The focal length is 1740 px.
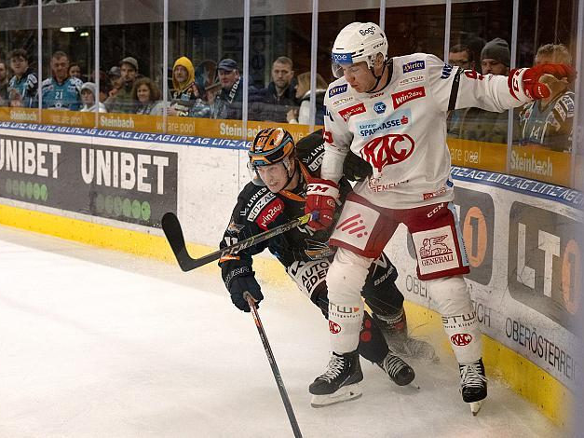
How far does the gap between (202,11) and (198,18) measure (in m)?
0.10

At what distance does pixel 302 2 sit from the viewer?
34.2ft

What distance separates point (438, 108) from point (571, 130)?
1.65ft

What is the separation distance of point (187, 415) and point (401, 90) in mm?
1281

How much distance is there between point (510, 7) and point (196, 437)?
2734 mm

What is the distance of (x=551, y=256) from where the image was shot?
5.79 metres

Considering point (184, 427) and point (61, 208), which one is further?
point (61, 208)

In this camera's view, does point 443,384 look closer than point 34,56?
Yes

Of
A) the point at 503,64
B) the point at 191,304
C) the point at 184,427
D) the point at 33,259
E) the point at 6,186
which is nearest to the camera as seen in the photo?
the point at 184,427

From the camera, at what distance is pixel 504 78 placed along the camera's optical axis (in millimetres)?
5400

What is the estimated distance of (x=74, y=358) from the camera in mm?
7202

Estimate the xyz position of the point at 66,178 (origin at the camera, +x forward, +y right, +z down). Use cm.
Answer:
(1374, -178, -32)

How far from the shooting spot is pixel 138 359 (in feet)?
23.7

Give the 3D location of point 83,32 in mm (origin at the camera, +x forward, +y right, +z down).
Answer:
(14058, -1686, -1509)

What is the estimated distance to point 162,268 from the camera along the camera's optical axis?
11192mm

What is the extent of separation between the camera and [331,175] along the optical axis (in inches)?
236

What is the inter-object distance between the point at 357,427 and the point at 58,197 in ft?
28.6

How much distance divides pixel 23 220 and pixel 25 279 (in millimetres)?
4165

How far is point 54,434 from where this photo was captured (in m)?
5.31

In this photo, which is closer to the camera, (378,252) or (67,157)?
(378,252)

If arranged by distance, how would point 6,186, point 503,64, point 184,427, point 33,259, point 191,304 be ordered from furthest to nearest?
point 6,186
point 33,259
point 191,304
point 503,64
point 184,427

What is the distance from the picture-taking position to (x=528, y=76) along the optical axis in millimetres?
5189

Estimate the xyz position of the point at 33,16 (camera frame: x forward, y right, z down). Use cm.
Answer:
(1508, -224, -176)
